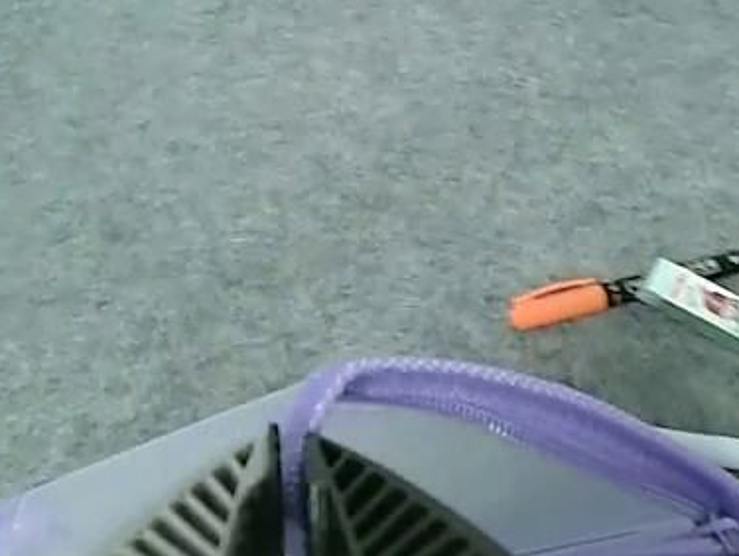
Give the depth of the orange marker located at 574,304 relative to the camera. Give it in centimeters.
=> 31cm
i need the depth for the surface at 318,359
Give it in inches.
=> 12in
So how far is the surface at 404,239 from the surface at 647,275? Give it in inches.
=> 3in
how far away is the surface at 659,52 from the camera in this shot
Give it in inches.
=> 14in
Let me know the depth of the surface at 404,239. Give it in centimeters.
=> 33cm
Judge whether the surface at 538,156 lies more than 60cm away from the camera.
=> no
